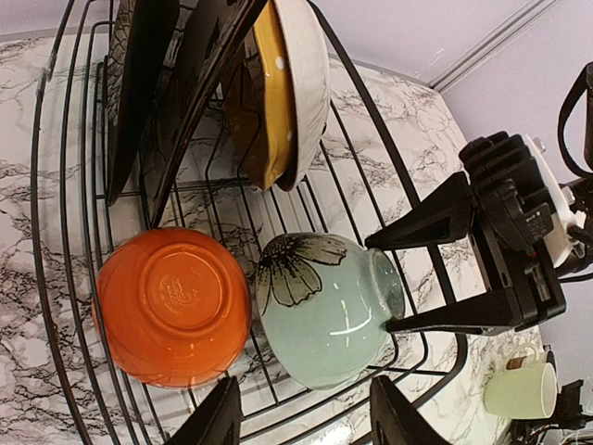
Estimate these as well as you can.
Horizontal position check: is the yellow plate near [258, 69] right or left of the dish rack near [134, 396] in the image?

Right.

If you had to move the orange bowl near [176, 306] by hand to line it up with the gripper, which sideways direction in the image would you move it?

Right.

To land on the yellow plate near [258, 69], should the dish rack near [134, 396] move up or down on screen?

Up.

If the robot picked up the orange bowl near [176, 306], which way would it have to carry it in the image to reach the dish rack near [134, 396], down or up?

Down.

